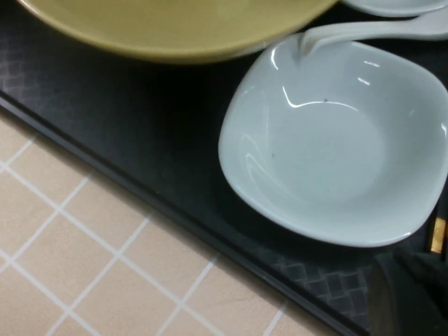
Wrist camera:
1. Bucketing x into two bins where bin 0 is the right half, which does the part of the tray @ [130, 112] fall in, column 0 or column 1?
column 1
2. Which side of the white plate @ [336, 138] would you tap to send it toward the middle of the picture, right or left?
right
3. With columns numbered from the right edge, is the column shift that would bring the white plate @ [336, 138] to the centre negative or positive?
positive
